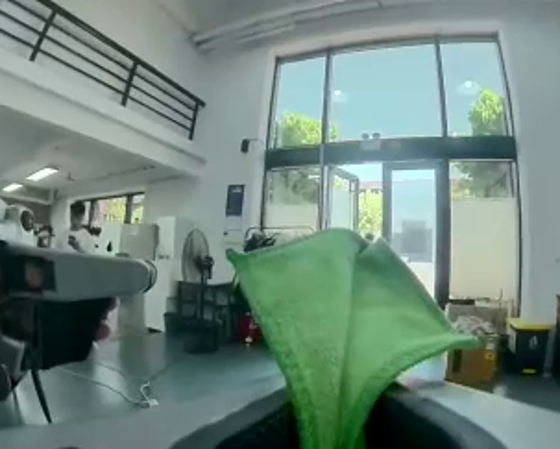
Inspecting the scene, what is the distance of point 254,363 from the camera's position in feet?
8.855

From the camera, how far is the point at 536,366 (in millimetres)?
1722

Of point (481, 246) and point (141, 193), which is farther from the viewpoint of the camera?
point (141, 193)

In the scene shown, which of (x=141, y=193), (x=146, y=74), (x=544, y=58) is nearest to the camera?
(x=544, y=58)

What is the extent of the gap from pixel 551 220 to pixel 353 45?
353.0 centimetres

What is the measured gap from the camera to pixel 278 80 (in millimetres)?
4107

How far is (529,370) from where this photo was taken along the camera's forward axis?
5.759 ft

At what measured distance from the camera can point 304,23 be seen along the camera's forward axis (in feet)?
12.204

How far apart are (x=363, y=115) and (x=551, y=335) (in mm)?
3405

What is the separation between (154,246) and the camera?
4.110 meters

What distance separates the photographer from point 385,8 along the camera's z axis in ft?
10.370

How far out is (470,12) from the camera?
2.649 meters

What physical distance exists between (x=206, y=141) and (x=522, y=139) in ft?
14.021

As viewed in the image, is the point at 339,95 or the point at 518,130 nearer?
the point at 518,130

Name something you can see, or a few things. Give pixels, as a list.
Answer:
- green cloth [337, 376]

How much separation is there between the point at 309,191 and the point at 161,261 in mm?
2286

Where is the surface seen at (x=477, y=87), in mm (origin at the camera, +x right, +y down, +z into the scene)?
(2459, -1830, 2817)

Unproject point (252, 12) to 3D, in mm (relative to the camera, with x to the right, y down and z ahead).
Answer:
(-563, -3319, 3872)
